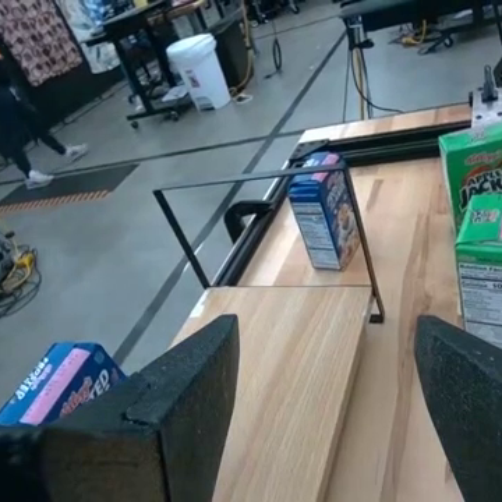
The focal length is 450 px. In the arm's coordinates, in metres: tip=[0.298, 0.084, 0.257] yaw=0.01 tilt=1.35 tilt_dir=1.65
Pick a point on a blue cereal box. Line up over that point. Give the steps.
Blue cereal box: at (77, 371)
Spot straight below the gripper: below the picture
Gap right in the picture ≈ -0.178 m
Gap up in the picture ≈ 0.117 m
Picture right, in the arm's axes = (cos(yaw), sin(yaw)) = (cos(0.01), sin(0.01)) = (1.000, 0.010)
Picture up, in the arm's axes = (-sin(yaw), cos(yaw)) = (-0.010, 1.000)
Move = gap right × picture right + gap up × picture up = -0.178 × (1.000, 0.010) + 0.117 × (-0.010, 1.000) = (-0.179, 0.115) m
Goal = tip + move = (0.298, 0.084) + (-0.179, 0.115) = (0.119, 0.199) m
Distance to move = √((-0.179)² + 0.115²) = 0.213 m
Lined up to begin with (within 0.02 m)? 0.213 ≥ 0.02, so no
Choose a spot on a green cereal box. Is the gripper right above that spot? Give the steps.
Green cereal box: at (480, 148)
Spot straight below the gripper: below the picture
Gap right in the picture ≈ 0.148 m
Gap up in the picture ≈ 0.346 m
Picture right, in the arm's axes = (cos(yaw), sin(yaw)) = (cos(0.01), sin(0.01)) = (1.000, 0.010)
Picture up, in the arm's axes = (-sin(yaw), cos(yaw)) = (-0.010, 1.000)
Move = gap right × picture right + gap up × picture up = 0.148 × (1.000, 0.010) + 0.346 × (-0.010, 1.000) = (0.145, 0.347) m
Goal = tip + move = (0.298, 0.084) + (0.145, 0.347) = (0.443, 0.431) m
Distance to move = √(0.145² + 0.347²) = 0.376 m
Lined up (within 0.02 m)? 0.376 ≥ 0.02, so no
